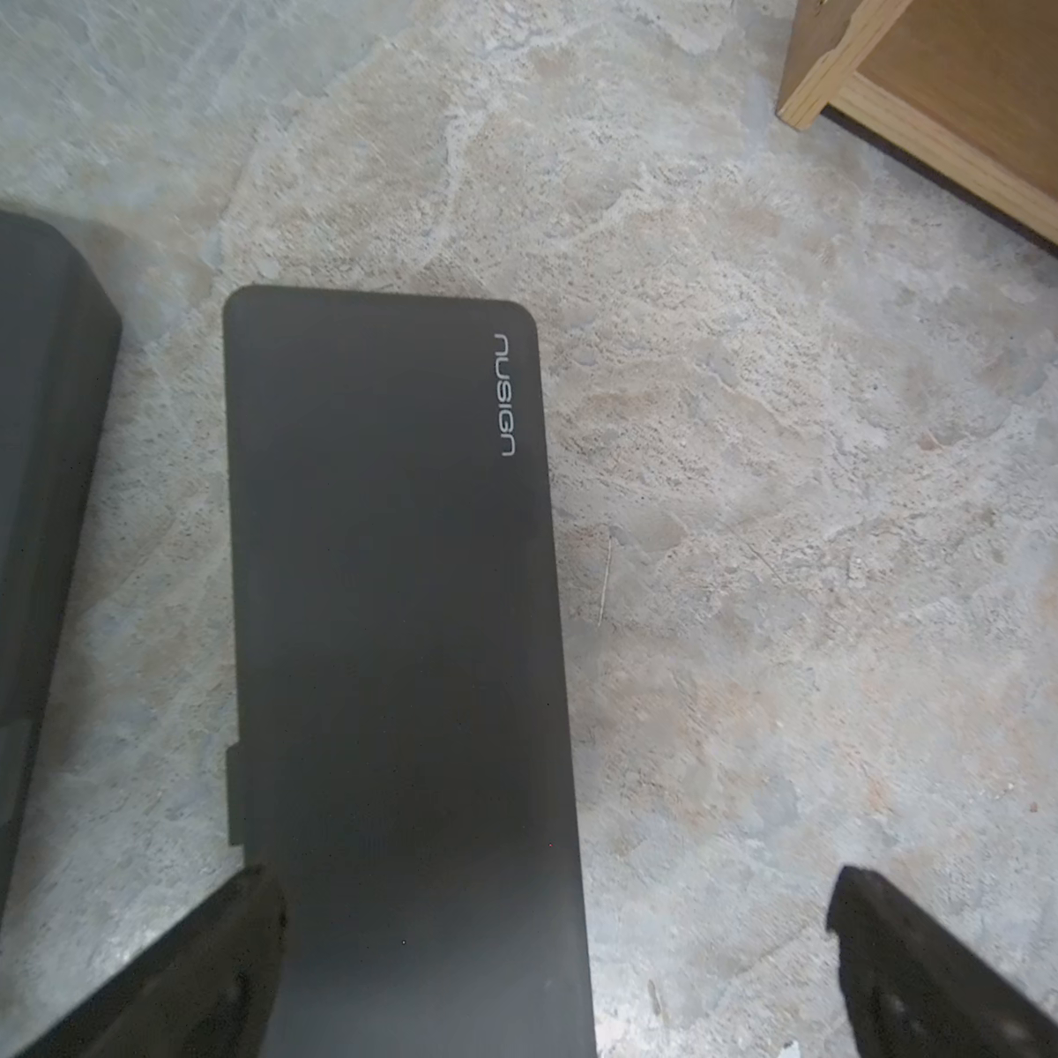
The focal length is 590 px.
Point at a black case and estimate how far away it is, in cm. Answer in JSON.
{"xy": [399, 762], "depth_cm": 12.1}
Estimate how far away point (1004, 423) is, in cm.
21.3
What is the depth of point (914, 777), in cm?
18.5
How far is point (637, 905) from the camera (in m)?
0.156
